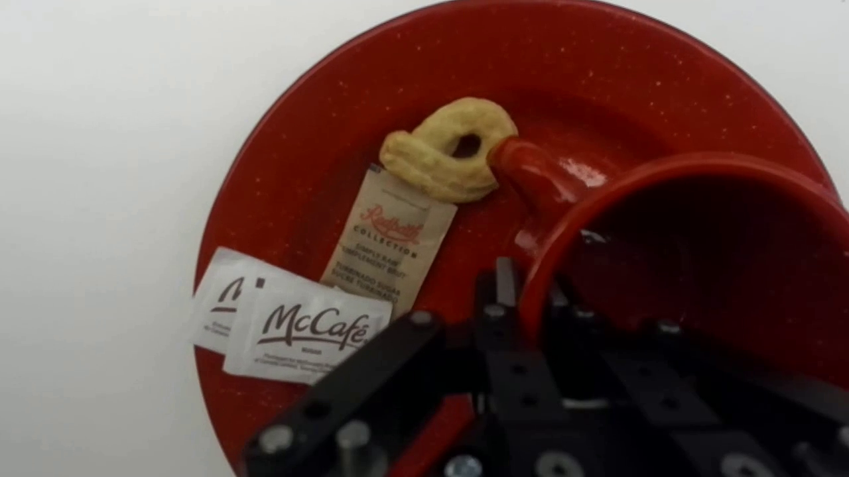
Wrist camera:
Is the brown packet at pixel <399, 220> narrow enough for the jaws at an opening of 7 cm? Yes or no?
yes
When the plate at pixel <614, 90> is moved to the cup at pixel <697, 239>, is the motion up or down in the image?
down
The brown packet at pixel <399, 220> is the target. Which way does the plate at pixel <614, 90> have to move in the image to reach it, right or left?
left
